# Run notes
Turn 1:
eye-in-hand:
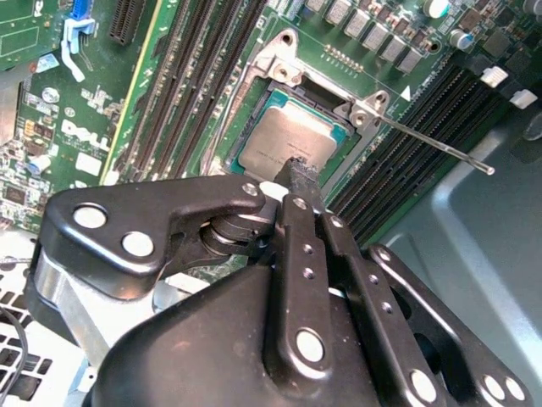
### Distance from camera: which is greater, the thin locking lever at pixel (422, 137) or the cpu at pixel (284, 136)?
cpu

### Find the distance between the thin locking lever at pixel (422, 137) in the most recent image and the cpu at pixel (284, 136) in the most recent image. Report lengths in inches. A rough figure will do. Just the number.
3

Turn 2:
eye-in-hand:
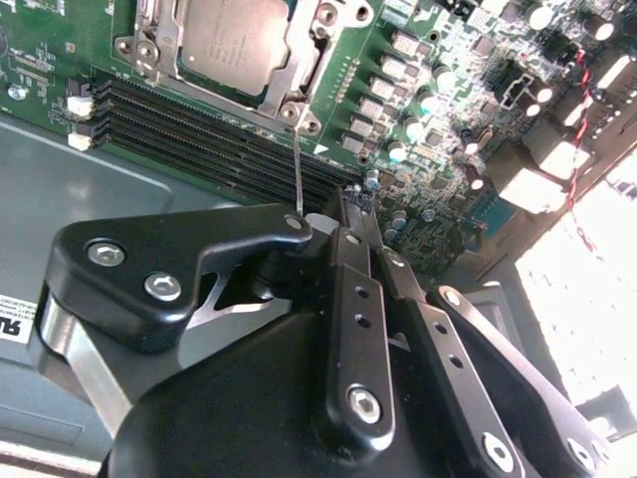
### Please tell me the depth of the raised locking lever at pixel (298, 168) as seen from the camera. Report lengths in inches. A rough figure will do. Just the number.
8

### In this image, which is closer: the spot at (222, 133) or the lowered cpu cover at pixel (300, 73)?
lowered cpu cover at pixel (300, 73)

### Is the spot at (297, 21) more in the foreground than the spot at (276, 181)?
Yep

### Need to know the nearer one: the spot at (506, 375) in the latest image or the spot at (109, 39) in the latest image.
spot at (506, 375) in the latest image

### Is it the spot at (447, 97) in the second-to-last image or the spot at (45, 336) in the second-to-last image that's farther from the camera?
spot at (45, 336) in the second-to-last image

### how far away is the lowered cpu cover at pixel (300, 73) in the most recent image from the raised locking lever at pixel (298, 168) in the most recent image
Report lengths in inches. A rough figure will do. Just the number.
2

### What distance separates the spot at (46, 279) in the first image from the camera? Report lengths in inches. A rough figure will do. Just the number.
3

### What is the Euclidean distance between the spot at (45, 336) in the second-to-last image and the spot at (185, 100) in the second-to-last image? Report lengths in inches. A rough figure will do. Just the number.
8

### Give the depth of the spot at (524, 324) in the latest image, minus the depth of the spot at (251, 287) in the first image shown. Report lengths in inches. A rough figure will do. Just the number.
4

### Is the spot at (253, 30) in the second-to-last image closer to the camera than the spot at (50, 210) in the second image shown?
Yep

